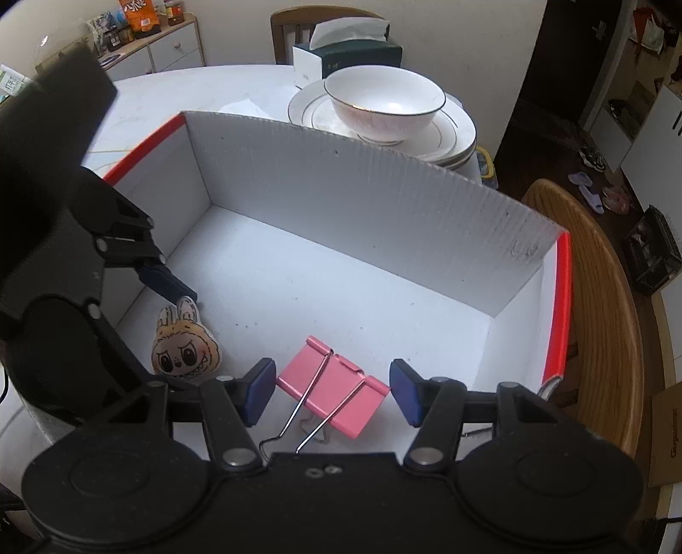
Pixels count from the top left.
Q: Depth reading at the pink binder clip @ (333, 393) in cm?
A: approximately 14.0 centimeters
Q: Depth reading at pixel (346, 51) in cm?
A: approximately 34.3 centimeters
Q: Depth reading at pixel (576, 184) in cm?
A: approximately 148.7 centimeters
